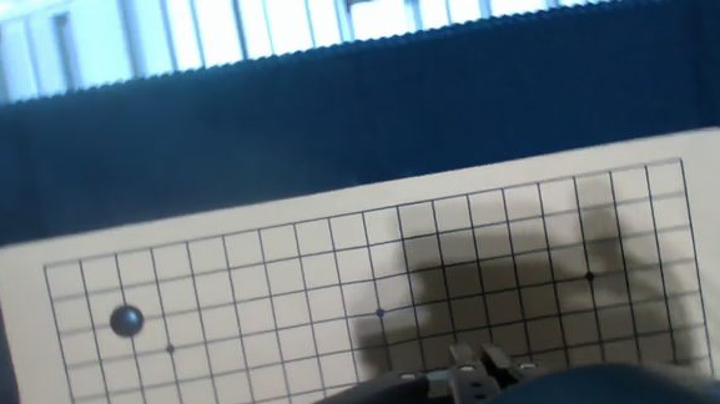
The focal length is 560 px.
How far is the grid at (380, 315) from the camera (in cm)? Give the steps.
True size ≈ 42.5 cm
Opposite edges: (64, 366), (697, 264)
Apparent size = √((697 − 64)² + (366 − 264)²) = 641 px
Distance from the camera = focal length × true size ÷ apparent size = 560 × 42.5 ÷ 641 = 37.1 cm
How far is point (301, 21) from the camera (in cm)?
37.1
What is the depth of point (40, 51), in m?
0.370
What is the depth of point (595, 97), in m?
0.374
